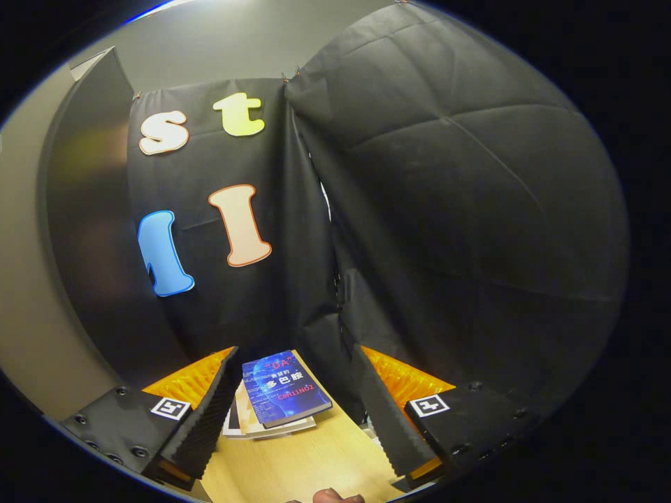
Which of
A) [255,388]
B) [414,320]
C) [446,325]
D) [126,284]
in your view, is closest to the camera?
[126,284]

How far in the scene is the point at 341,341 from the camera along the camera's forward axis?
33.37 inches

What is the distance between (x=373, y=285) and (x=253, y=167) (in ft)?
2.116

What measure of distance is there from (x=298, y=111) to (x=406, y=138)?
55.6cm

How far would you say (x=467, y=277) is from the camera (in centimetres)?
42.0

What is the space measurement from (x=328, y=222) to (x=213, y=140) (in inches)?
22.54

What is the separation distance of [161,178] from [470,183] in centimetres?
86.7

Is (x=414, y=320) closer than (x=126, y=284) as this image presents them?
No

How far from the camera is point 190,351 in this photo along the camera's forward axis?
2.010 feet

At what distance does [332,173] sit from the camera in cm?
70.4

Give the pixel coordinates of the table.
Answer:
[300, 464]

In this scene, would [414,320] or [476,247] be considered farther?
[414,320]

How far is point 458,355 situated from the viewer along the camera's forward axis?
18.07 inches

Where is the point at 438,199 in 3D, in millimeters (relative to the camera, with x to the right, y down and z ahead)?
(222, -123, 430)

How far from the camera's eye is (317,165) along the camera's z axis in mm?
754

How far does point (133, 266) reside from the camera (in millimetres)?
332

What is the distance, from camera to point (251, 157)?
739mm

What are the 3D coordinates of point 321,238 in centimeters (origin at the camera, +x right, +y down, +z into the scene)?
(-5.1, -5.3, 81.2)
